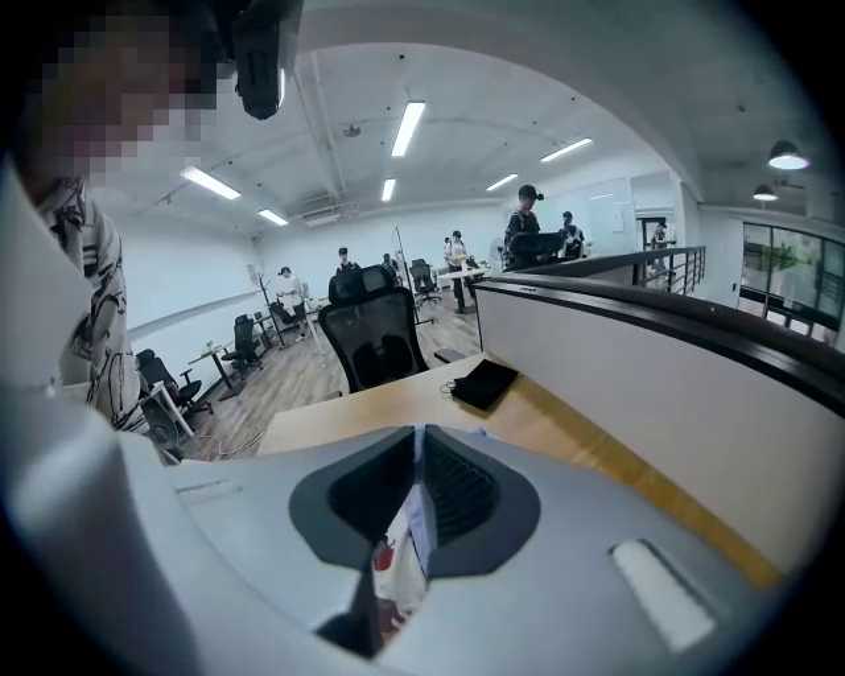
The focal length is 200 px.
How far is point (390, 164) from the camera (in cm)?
380.0
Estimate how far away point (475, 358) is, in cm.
70.1
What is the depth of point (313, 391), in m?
2.219
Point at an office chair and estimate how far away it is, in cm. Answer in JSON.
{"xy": [376, 337], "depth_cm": 107.0}
